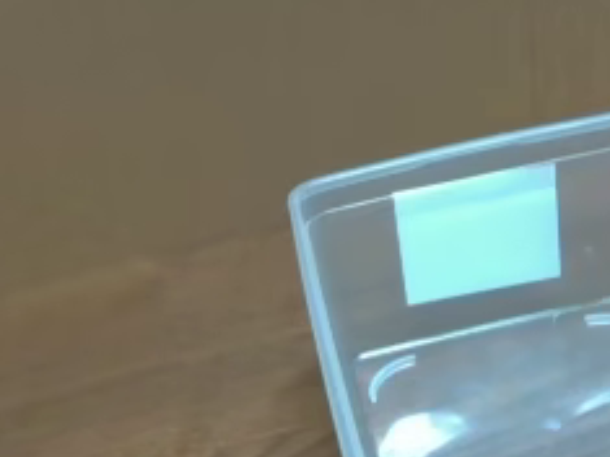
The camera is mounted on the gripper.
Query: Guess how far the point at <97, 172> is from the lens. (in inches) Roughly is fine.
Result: 23in
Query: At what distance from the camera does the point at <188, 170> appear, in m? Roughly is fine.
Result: 0.60m
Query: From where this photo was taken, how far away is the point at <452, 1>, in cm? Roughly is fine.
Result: 58cm
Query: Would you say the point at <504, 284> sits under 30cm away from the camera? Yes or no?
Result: no
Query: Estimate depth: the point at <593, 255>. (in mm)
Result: 430mm
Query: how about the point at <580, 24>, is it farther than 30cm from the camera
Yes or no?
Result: yes
